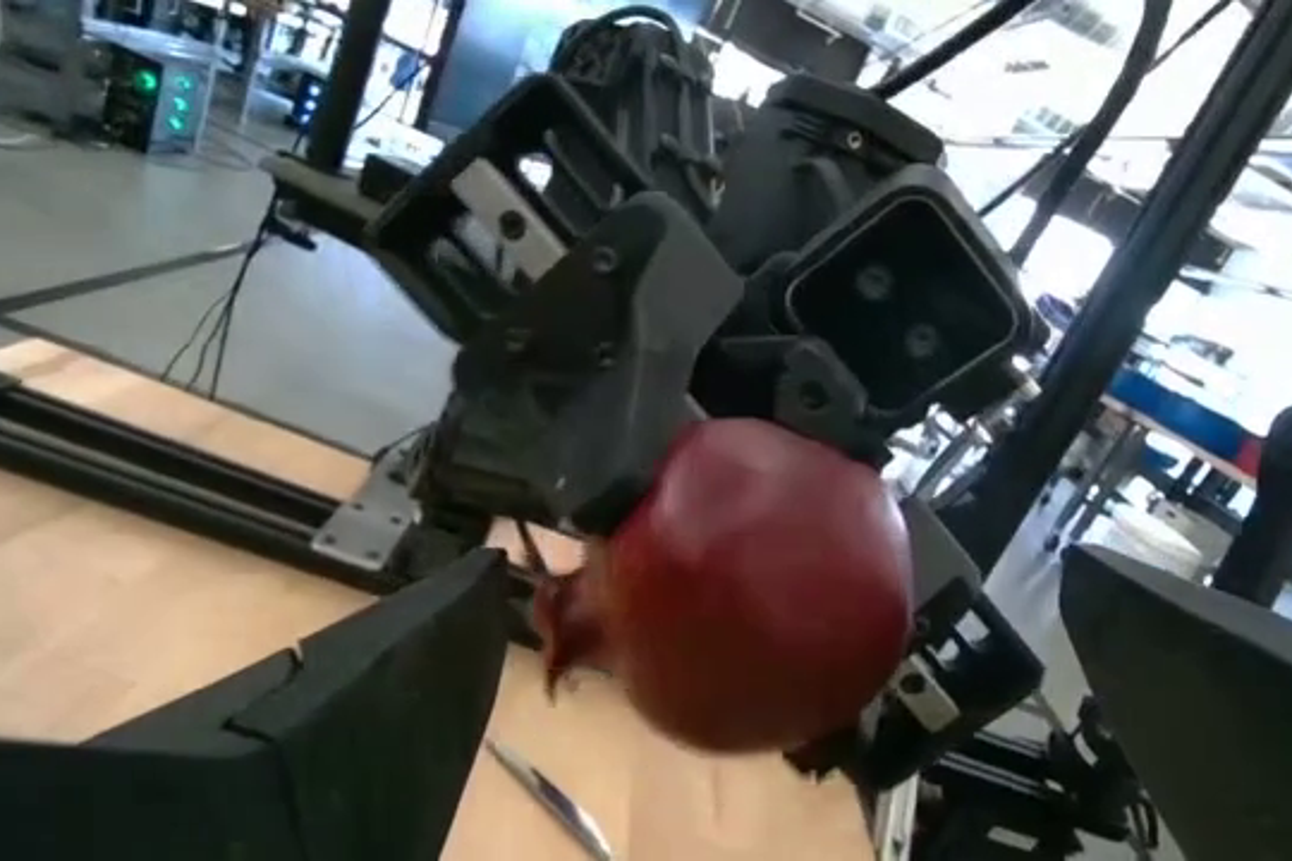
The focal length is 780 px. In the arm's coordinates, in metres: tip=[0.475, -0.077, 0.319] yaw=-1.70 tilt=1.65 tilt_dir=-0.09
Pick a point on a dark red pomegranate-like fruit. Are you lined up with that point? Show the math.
Dark red pomegranate-like fruit: pixel (735, 606)
Where the gripper would land, going straight down: (783, 573)
Gap right in the image: about -0.009 m
Gap up in the image: about -0.017 m
Image right, in the arm's axes = (cos(yaw), sin(yaw)) = (cos(-1.70), sin(-1.70)) = (-0.129, -0.992)
Image up, in the arm's axes = (-sin(yaw), cos(yaw)) = (0.992, -0.129)
Move = gap right * image right + gap up * image up = -0.009 * (-0.129, -0.992) + (-0.017) * (0.992, -0.129) = (-0.016, 0.011) m
Target = tip + move = (0.475, -0.077) + (-0.016, 0.011) = (0.459, -0.066) m
Distance to move = sqrt((-0.016)^2 + 0.011^2) = 0.019 m
Lined up (within 0.02 m)? 0.019 < 0.02, so yes
